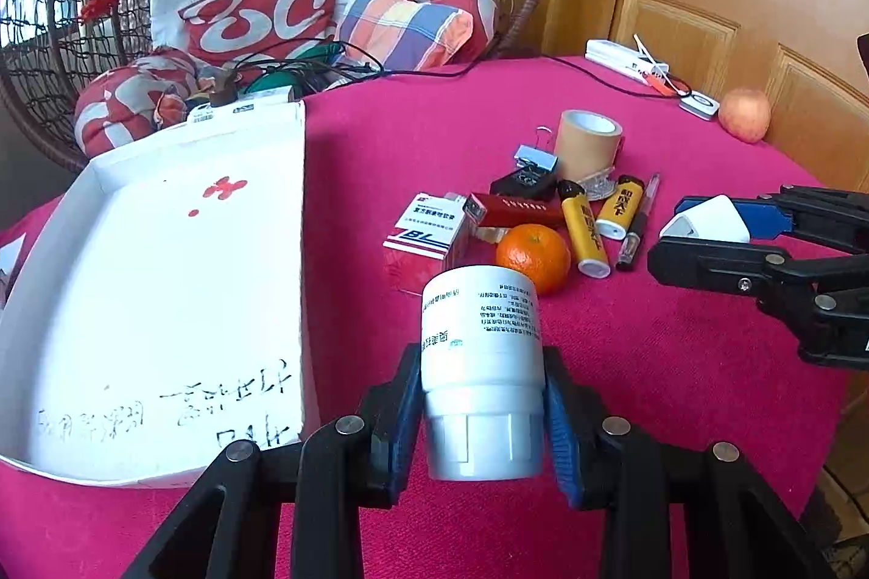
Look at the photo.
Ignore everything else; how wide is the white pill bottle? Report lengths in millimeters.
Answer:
I'd estimate 33 millimeters.
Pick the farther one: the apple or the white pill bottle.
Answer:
My answer is the apple.
